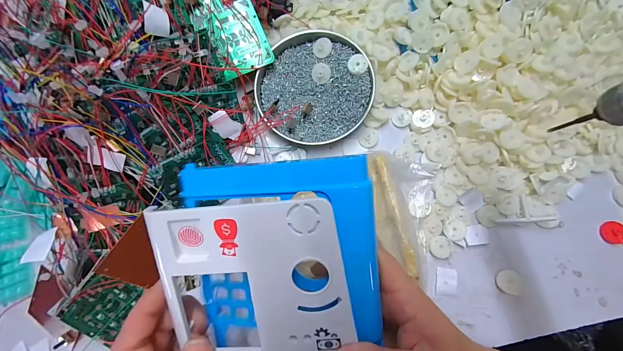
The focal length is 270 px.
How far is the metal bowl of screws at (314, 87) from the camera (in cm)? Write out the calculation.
Endpoints: (253, 87), (376, 87)
Actual span ≈ 14.5 cm
Span in pixels = 376 − 253 = 123 px
Depth = focal length × actual span ÷ span in pixels = 270 × 14.5 ÷ 123 = 31.8 cm
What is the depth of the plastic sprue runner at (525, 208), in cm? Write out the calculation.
Endpoints: (494, 220), (557, 217)
Actual span ≈ 6.7 cm
Span in pixels = √((557 − 494)² + (220 − 217)²) = 63 px
Depth = focal length × actual span ÷ span in pixels = 270 × 6.7 ÷ 63 = 28.7 cm
